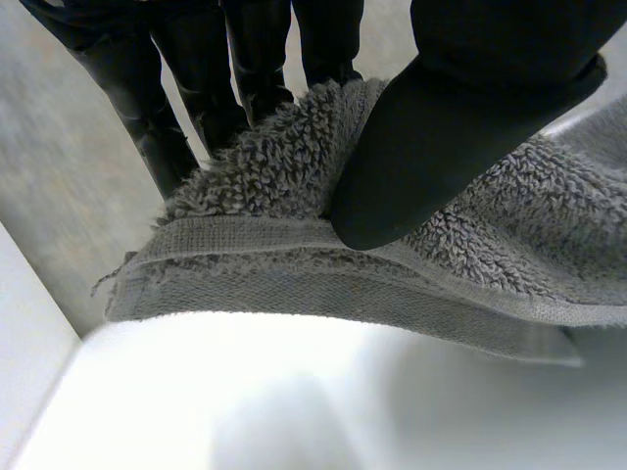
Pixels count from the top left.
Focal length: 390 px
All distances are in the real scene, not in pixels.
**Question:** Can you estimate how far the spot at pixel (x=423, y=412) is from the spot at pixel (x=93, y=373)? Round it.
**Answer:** 17 inches

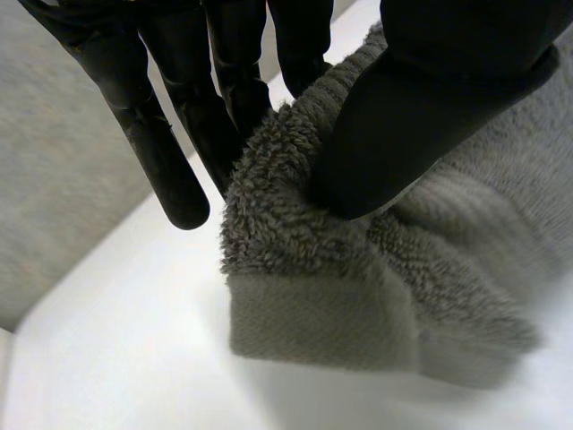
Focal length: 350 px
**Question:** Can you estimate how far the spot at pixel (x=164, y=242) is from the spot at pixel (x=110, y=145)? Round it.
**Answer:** 9 inches

